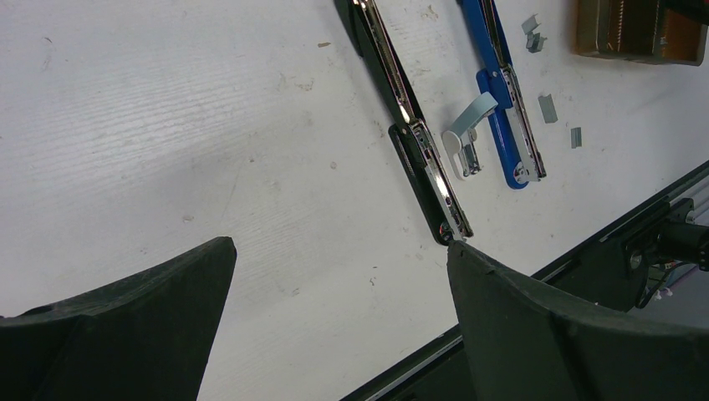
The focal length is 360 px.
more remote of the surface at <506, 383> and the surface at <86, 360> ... the surface at <506, 383>
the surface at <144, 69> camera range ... 0.273 m
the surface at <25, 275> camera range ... 0.260 m
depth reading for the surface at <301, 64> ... 0.322 m
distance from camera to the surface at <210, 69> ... 0.292 m
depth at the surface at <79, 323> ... 0.065 m
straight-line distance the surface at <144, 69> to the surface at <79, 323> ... 0.266 m
